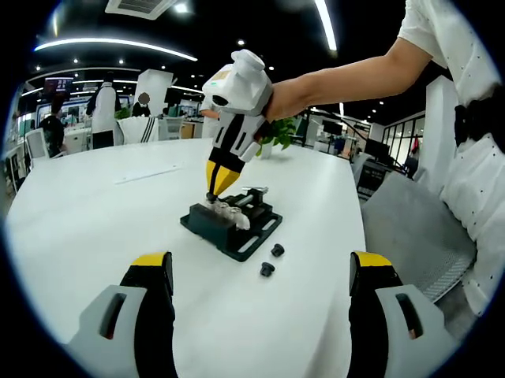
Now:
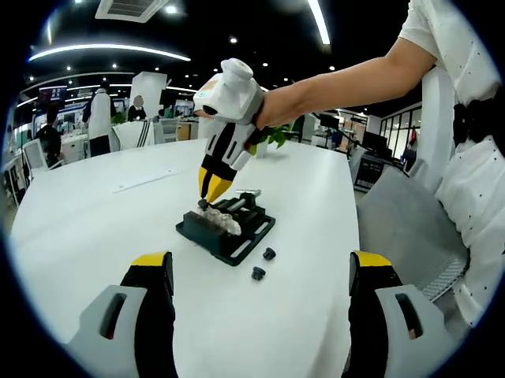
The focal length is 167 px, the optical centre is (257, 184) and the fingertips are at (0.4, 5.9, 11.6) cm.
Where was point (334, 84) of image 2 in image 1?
[338, 78]
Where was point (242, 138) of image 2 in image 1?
[252, 130]
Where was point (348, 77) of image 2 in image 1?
[350, 72]
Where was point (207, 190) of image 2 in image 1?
[215, 183]
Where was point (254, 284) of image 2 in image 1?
[262, 280]
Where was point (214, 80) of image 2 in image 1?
[225, 70]
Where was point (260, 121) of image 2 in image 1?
[270, 113]
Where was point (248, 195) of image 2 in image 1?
[255, 192]
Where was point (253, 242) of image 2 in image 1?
[261, 238]
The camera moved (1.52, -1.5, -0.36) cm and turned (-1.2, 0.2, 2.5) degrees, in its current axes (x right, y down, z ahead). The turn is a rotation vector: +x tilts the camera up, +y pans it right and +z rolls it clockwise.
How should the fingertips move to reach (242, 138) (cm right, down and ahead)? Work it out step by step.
In image 1: (252, 130)
Lens distortion: small
Corrected for the turn = (252, 130) rotated by (1.2, -0.2, -2.5) degrees = (249, 126)
Parallax in y = 126 - 138 = -12 px
Pixels from centre = 126 - 184 = -58 px
Depth = (focal length * move down - pixels from centre * move ahead) / parallax = (167 * (-1.5) - (-58) * (-0.36)) / (-12) = (-250.5 - 20.88) / (-12) = -271.38 / (-12) = 22.6 cm
Right of the camera = (x - centre x) * depth / focal length = (242 - 257) * 22.6 / 167 = -2.0 cm
Down from the camera = (y - centre y) * depth / focal length = (138 - 184) * 22.6 / 167 = -6.2 cm
Offset = (right, down, depth) - fingertips = (-2.0, -6.2, 22.6) - (0.4, 5.9, 11.6) = (-2.4, -12.1, 11.0) cm
Would the fingertips close on that exact spot? no
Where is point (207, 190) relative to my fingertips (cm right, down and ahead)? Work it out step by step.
In image 1: (215, 183)
Lens distortion: small
Corrected for the turn = (215, 183) rotated by (1.2, -0.2, -2.5) degrees = (214, 181)
Parallax in y = 181 - 190 = -9 px, too small to triangulate
Depth ≈ 26.5 cm
Right of the camera = (x - centre x) * depth / focal length = (207 - 257) * 26.5 / 167 = -7.9 cm
Down from the camera = (y - centre y) * depth / focal length = (190 - 184) * 26.5 / 167 = 1.0 cm
Offset = (right, down, depth) - fingertips = (-7.9, 1.0, 26.5) - (0.4, 5.9, 11.6) = (-8.3, -4.9, 14.9) cm
Would the fingertips close on that exact spot? no
